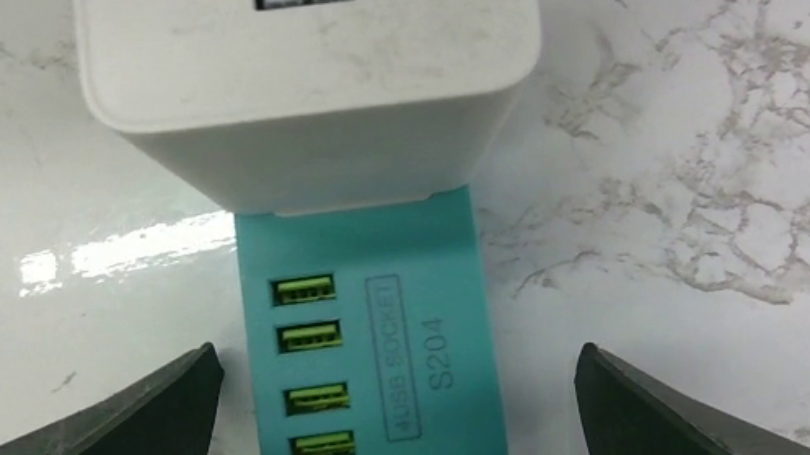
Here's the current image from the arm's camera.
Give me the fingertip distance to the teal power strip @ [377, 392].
0.024 m
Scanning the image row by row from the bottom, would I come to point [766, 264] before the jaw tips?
no
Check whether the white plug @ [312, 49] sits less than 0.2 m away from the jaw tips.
yes
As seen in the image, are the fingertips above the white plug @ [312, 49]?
no
